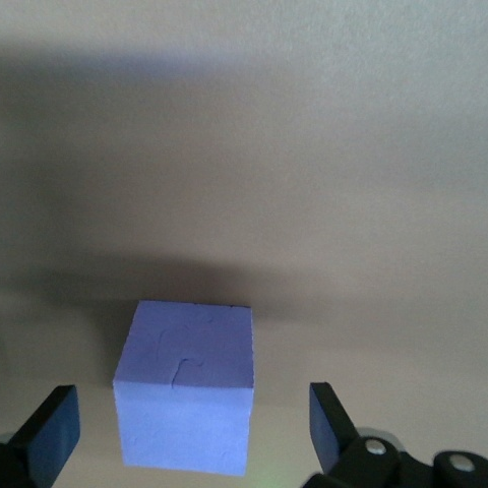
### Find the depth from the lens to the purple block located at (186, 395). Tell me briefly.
Looks like 0.17 m.

